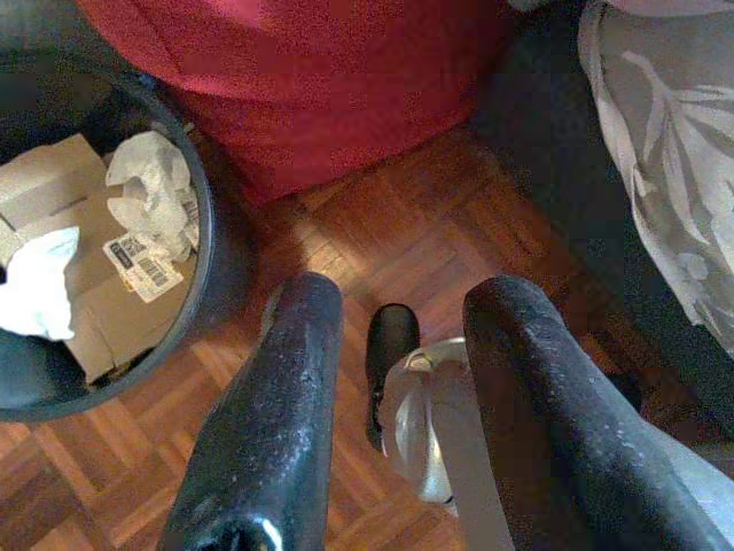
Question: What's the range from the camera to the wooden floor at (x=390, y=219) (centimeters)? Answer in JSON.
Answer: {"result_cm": 65.4}

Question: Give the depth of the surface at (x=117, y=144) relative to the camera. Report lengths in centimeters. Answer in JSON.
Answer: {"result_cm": 48.0}

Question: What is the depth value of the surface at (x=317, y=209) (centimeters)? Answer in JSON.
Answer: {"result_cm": 65.5}

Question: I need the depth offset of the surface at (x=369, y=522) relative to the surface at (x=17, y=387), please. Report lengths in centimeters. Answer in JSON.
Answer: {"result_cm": 22.2}

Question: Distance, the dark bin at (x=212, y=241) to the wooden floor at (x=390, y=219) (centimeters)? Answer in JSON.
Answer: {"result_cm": 32.8}

